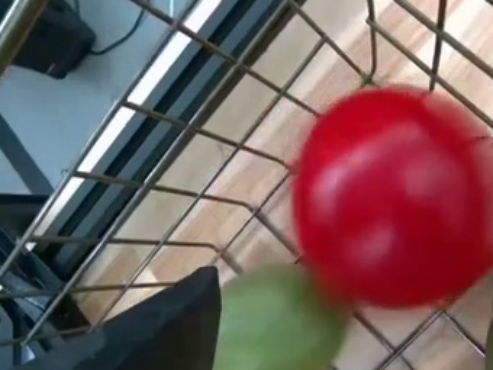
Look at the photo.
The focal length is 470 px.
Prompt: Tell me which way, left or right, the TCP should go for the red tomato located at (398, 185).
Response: right

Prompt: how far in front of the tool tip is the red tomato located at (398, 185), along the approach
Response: 0.017 meters

